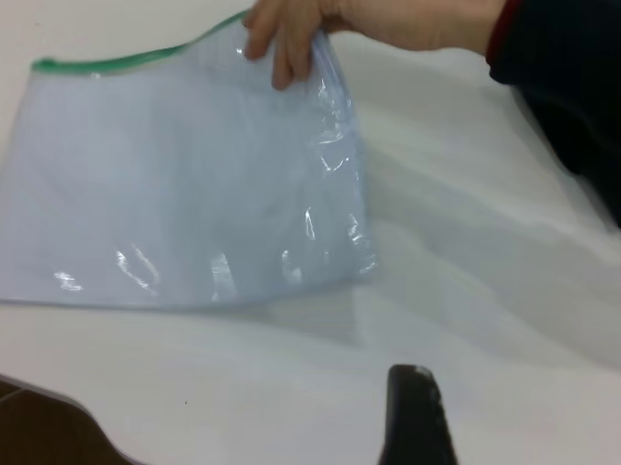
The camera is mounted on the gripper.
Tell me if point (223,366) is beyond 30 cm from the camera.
Yes.

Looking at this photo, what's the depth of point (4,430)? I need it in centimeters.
Somewhere near 120.2 cm.

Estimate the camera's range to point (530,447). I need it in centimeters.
About 47.2 cm.

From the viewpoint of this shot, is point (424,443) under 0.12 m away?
Yes.

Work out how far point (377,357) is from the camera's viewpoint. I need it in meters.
Close to 0.492 m.

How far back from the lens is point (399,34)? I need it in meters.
I'd say 0.382 m.

